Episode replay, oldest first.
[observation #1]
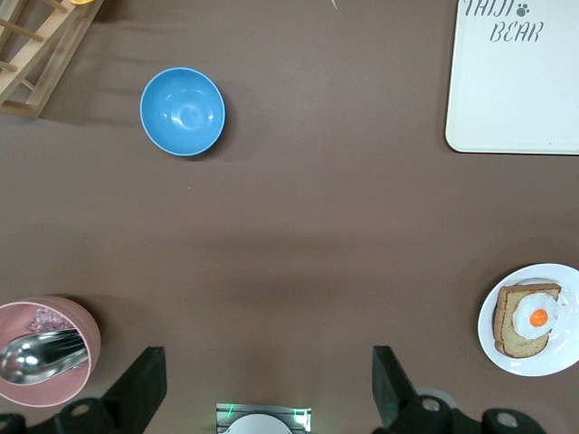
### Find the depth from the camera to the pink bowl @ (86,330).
0.595 meters.

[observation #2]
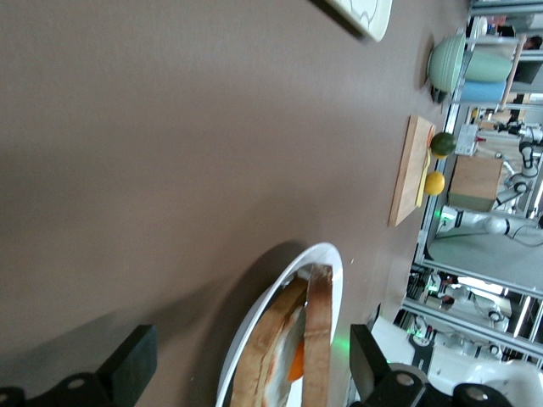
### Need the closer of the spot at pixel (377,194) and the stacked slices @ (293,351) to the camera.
The stacked slices @ (293,351).

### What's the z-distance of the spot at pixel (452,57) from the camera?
0.679 meters.

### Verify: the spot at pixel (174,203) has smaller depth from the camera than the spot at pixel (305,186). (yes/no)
Yes.

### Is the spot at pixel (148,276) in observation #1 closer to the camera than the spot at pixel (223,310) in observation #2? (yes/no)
No.

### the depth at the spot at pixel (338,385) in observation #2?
0.659 meters.

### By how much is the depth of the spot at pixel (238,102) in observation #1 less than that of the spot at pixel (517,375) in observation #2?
0.119 meters.

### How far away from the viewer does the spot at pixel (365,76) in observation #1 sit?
0.578 meters.

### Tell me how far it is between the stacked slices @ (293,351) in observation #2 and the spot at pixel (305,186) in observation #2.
0.143 meters.

